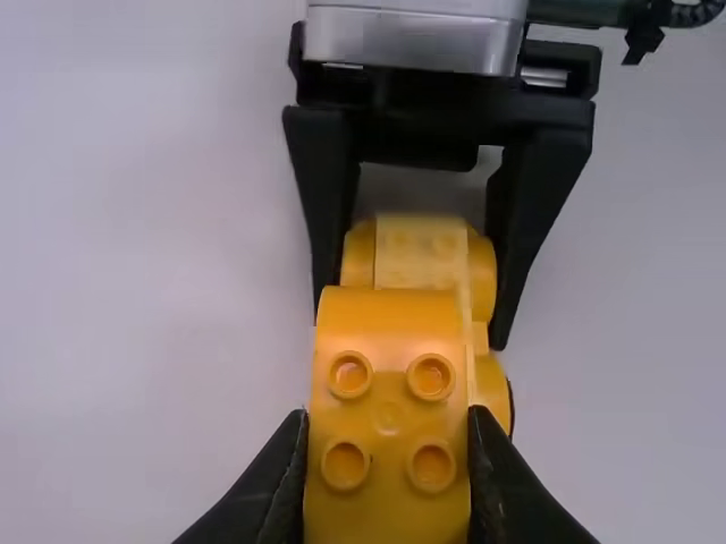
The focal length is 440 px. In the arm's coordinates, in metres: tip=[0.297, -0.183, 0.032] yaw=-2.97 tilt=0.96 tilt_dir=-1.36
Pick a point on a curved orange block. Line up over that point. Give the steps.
Curved orange block: pixel (386, 421)
Spot straight below the gripper: (375, 436)
Error right in the picture ≈ 0.003 m
Error up in the picture ≈ 0.001 m
Picture right, in the arm's axes = (cos(yaw), sin(yaw)) = (cos(-2.97), sin(-2.97)) = (-0.985, -0.171)
Picture up, in the arm's axes = (-sin(yaw), cos(yaw)) = (0.171, -0.985)
Move = error right × picture right + error up × picture up = 0.003 × (-0.985, -0.171) + 0.001 × (0.171, -0.985) = (-0.003, -0.001) m
Target = tip + move = (0.297, -0.183) + (-0.003, -0.001) = (0.294, -0.184) m
Distance to move = √((-0.003)² + (-0.001)²) = 0.003 m
Lined up before the move (within 0.02 m)? 0.003 < 0.02, so yes
